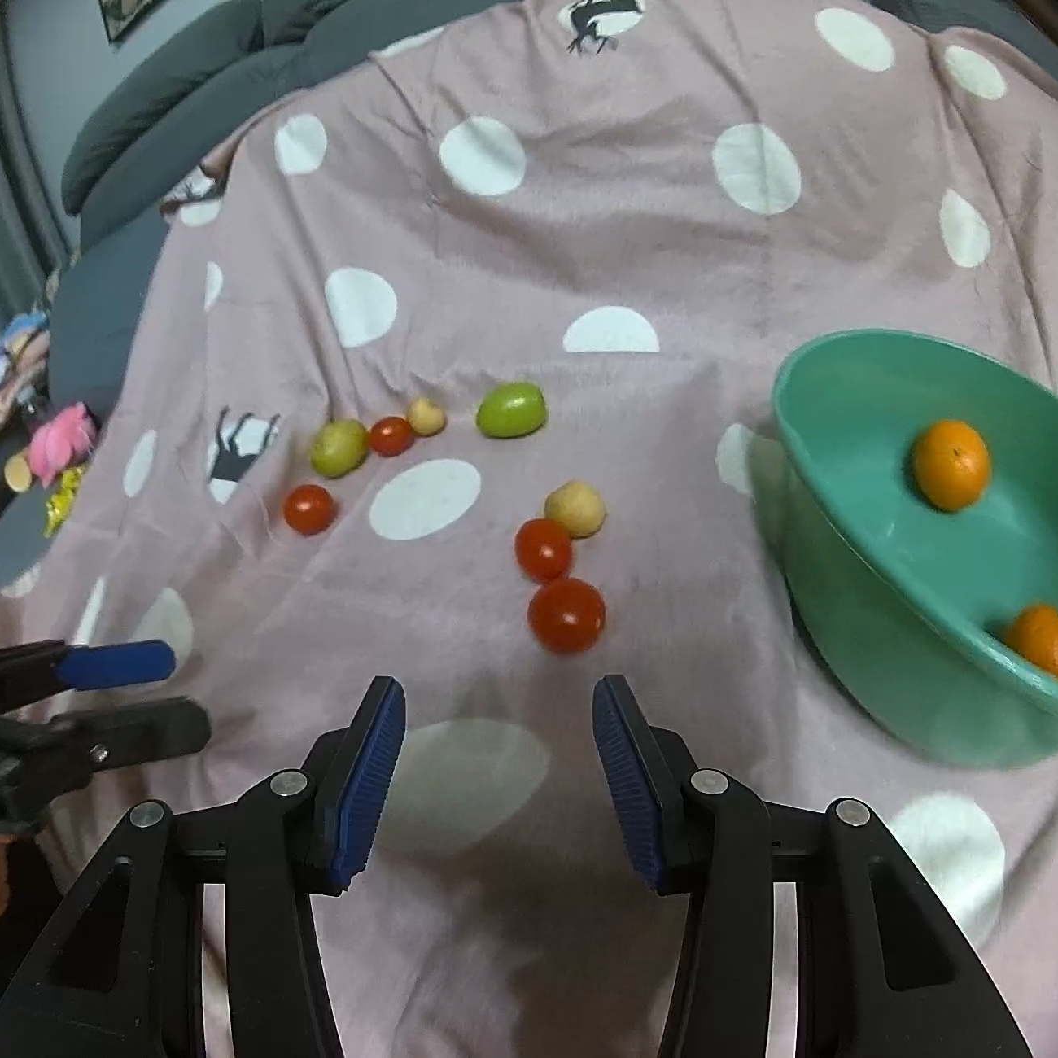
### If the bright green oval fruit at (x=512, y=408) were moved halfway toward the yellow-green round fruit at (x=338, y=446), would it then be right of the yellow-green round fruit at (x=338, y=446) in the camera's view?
Yes

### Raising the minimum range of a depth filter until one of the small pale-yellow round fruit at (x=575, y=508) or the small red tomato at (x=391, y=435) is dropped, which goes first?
The small pale-yellow round fruit

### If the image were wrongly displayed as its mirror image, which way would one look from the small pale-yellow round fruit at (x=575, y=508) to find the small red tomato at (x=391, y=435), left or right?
Right

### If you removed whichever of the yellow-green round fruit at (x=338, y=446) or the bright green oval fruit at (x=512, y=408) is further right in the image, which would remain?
The yellow-green round fruit

